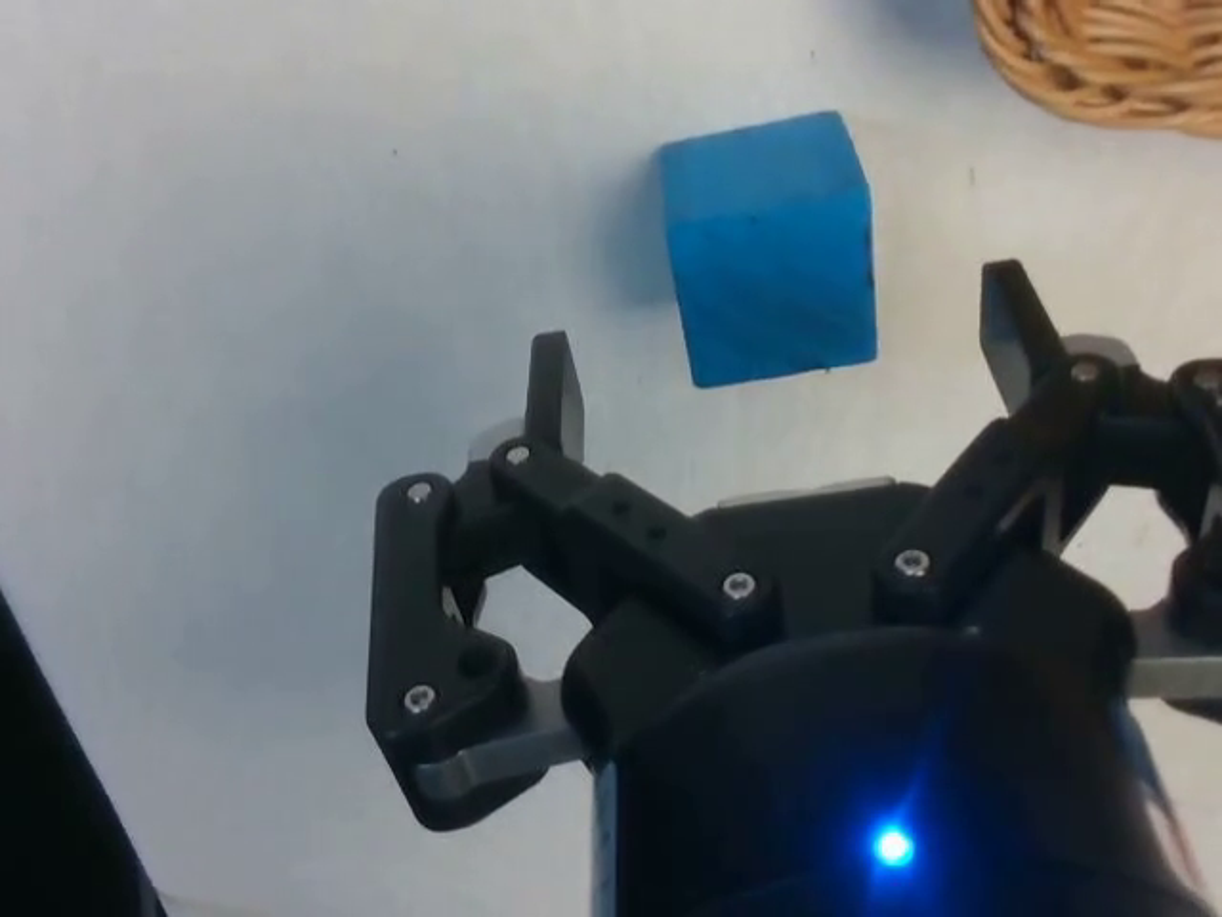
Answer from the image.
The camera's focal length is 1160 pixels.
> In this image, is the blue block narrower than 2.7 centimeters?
No
